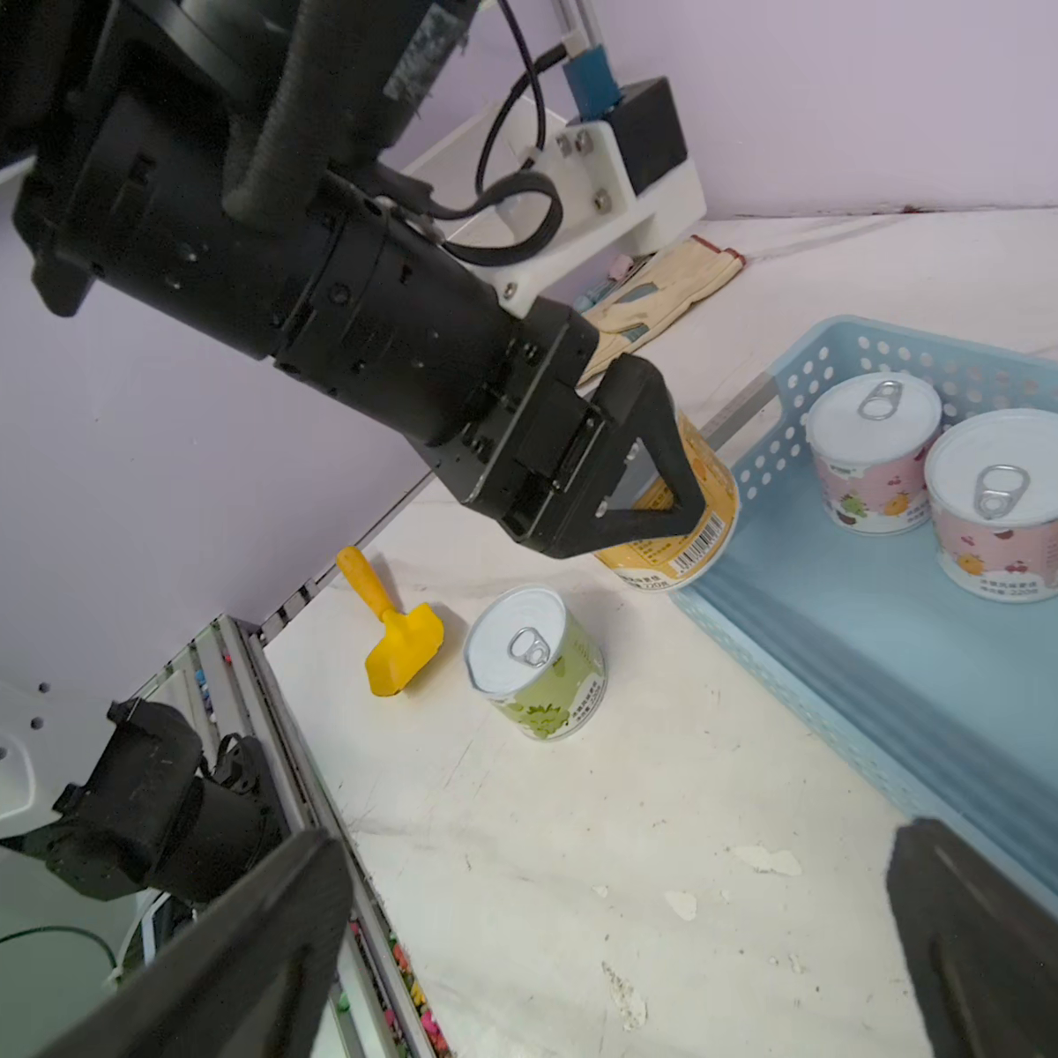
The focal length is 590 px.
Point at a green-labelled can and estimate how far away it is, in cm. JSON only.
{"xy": [531, 651], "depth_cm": 36.4}
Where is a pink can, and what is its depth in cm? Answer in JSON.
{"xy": [1013, 465], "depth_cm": 29.9}
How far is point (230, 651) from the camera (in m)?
0.62
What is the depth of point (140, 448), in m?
0.58
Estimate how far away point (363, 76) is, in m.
0.12
